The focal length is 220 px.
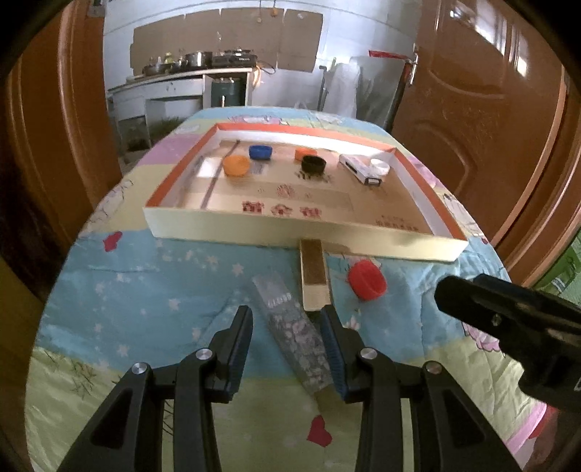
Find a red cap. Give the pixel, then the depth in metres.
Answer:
(367, 280), 0.151 metres

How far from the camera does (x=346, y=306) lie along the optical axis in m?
0.140

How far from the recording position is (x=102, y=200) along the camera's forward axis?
0.630ft

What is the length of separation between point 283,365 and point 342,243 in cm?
10.1

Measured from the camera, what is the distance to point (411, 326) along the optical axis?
0.465 feet

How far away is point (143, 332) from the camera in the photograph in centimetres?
11.6

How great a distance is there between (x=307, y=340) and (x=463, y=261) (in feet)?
0.695

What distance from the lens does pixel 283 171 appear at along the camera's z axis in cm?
24.7

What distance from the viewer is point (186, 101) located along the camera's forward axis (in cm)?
141.0

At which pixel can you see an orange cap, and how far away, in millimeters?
[236,165], 230 millimeters

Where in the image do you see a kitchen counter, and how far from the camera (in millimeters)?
(189, 78), 1104 millimeters

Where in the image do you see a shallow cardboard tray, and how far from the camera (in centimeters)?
[254,232], 16.5 centimeters

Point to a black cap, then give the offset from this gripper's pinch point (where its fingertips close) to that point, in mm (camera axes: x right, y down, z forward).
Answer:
(313, 164), offset (30, -140, 116)

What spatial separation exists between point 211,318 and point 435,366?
126 millimetres

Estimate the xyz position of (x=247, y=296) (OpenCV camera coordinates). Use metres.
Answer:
(-0.028, 0.029, 0.147)

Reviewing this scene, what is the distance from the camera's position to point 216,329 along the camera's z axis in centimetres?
12.9

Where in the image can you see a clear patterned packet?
(294, 334)

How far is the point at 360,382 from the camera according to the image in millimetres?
67

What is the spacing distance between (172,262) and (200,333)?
6.3 centimetres

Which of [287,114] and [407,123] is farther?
[407,123]

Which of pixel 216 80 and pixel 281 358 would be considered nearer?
pixel 281 358

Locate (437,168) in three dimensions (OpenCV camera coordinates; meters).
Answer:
(0.560, -0.320, 0.651)
